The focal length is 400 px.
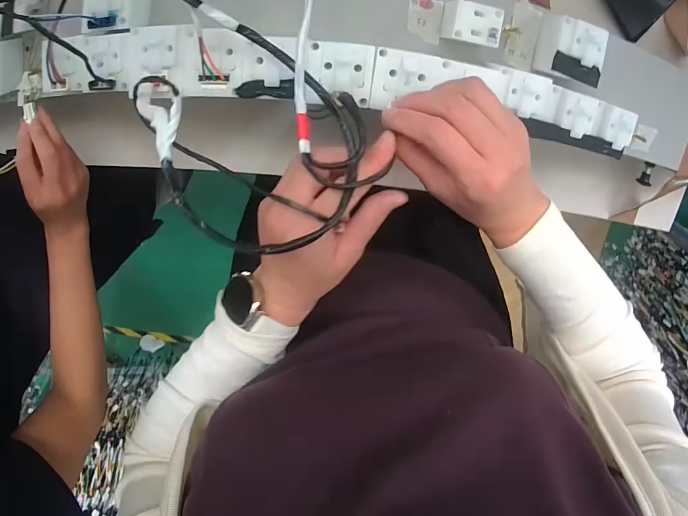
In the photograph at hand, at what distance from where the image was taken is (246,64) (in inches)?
9.86

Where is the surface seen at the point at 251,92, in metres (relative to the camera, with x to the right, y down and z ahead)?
(-0.067, -0.117, 0.264)

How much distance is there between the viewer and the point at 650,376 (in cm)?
27.0

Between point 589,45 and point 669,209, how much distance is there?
36.9 centimetres

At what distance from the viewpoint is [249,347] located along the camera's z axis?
293mm

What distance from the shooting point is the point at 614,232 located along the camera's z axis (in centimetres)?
145.1

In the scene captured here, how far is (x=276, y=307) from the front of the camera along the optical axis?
30.1cm

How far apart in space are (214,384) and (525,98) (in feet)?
1.067

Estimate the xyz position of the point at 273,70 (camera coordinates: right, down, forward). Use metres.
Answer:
(-0.050, -0.126, 0.250)

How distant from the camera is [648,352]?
11.57 inches

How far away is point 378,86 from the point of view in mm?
263

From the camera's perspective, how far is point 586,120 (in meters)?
0.256

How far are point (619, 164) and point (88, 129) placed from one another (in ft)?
2.132

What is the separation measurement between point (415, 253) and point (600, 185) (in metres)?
0.250

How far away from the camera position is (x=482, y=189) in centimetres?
22.6

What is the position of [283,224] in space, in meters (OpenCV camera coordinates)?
(-0.038, -0.021, 0.251)

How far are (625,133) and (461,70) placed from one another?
0.150 m
